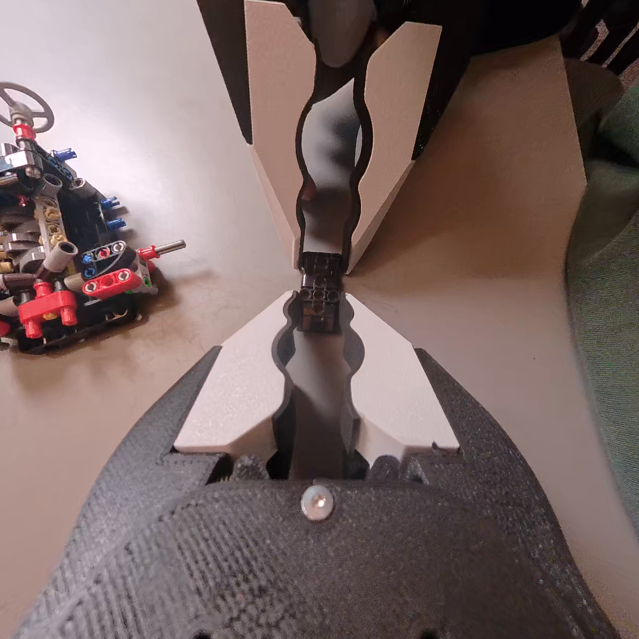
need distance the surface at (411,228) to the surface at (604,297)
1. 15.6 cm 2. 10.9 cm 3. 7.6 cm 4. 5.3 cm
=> 2.
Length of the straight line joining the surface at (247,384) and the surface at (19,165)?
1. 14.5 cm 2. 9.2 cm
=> 1.
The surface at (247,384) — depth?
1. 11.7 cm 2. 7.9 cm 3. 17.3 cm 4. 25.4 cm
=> 2.
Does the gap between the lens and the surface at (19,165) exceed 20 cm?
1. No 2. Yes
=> 1.
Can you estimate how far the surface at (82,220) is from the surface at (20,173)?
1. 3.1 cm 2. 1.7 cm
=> 1.
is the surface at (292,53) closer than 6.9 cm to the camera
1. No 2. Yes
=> 1.
